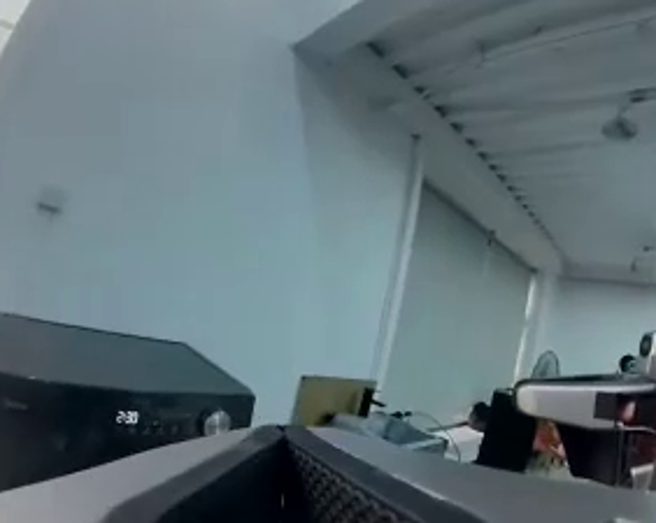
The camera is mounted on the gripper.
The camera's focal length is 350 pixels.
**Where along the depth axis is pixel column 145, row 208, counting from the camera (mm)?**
Approximately 1274 mm.

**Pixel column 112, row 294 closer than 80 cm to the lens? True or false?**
False.

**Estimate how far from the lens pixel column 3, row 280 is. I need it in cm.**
Approximately 92.0 cm.

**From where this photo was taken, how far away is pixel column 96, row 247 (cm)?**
Approximately 115.2 cm.

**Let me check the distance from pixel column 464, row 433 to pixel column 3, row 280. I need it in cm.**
Approximately 410.3 cm.

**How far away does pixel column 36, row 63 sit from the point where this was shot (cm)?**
Approximately 92.2 cm.

